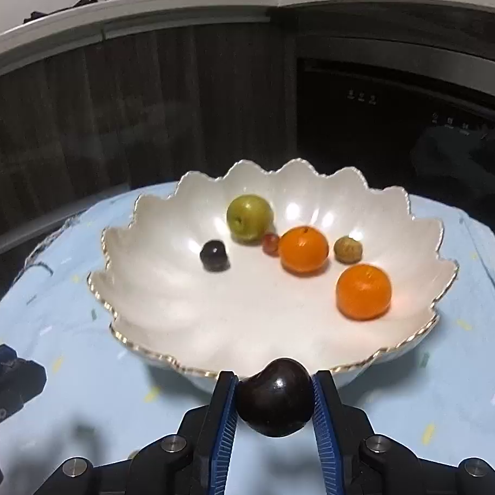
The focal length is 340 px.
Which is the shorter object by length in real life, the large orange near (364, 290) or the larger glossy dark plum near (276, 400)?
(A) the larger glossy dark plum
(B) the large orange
(A)
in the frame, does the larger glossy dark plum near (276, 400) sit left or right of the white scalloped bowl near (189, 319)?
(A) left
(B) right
(B)
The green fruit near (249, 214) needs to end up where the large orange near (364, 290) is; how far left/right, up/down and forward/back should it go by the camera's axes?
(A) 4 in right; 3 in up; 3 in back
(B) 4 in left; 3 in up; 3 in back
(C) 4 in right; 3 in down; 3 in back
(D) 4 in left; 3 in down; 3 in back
(C)
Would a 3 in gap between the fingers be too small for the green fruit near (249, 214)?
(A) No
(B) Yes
(A)
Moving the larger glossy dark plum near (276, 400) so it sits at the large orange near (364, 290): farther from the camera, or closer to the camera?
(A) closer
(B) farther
(B)
